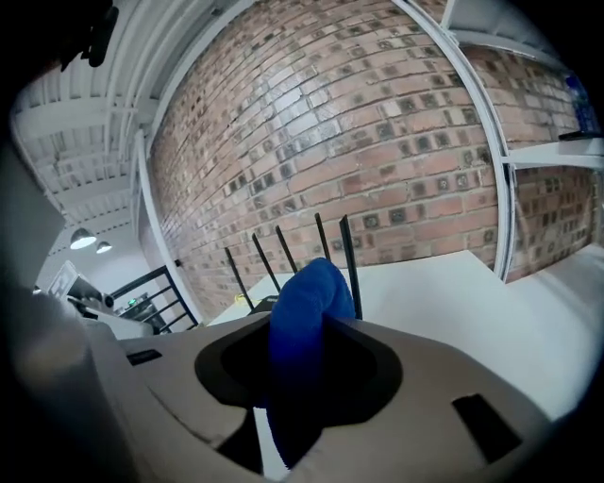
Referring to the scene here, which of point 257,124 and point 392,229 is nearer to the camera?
point 392,229

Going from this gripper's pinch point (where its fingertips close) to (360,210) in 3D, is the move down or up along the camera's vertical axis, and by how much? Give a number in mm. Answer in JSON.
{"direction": "up", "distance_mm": 147}

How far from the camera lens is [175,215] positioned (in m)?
1.063

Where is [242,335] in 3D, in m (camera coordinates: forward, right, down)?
(0.066, -0.032, 0.052)

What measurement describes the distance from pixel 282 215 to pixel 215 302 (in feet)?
3.987

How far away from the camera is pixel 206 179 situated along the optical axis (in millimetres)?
702

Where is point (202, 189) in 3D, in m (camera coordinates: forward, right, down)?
(0.743, -0.606, -0.316)

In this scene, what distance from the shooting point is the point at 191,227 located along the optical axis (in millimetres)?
958

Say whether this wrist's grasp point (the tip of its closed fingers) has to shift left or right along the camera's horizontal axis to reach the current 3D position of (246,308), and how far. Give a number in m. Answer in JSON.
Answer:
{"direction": "left", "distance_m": 0.182}

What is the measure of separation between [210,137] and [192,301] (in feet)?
5.047

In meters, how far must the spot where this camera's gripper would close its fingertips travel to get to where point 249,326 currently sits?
0.039

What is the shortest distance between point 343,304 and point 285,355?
0.192 feet

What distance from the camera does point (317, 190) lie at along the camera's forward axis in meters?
0.462

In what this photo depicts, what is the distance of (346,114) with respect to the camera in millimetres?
338

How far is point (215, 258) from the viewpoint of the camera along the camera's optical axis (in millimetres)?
907

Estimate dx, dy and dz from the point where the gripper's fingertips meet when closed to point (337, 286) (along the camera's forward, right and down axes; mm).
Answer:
(5, 36, -16)

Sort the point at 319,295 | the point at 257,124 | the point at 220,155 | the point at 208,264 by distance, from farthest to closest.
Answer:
the point at 208,264 → the point at 220,155 → the point at 257,124 → the point at 319,295

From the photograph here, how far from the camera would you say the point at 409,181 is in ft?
1.097

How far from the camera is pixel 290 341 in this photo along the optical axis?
76mm

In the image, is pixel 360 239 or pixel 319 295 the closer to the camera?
pixel 319 295

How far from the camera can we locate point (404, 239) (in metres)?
0.390

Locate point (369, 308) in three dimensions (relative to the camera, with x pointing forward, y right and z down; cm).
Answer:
(29.3, 15.7, 15.5)

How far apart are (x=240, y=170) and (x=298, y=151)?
0.297 m

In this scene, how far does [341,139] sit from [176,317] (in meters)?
2.185

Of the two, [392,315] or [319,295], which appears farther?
[392,315]

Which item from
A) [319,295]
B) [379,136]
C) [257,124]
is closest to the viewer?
[319,295]

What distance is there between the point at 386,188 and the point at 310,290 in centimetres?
41.1
